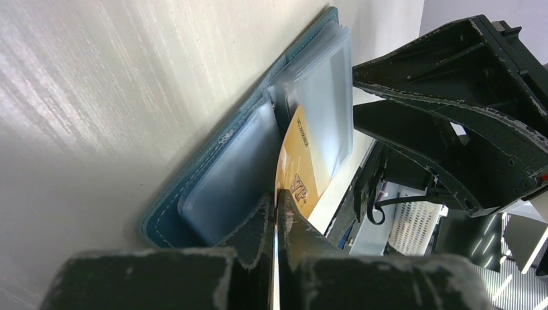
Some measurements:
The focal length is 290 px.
Does the camera see the spot at pixel (86, 159) from a shorter distance than the spot at pixel (203, 169)? (yes/no)
yes
Does the camera see the spot at pixel (202, 194) from a shorter distance than the spot at pixel (398, 161)? (yes/no)
yes
Does the camera see the spot at pixel (165, 116) from a shorter distance than the spot at pixel (94, 21)? (yes/no)
no
the depth at the spot at pixel (179, 16)? Use a full sentence.
The camera's distance to the spot at pixel (179, 16) comes out to 0.090 meters.
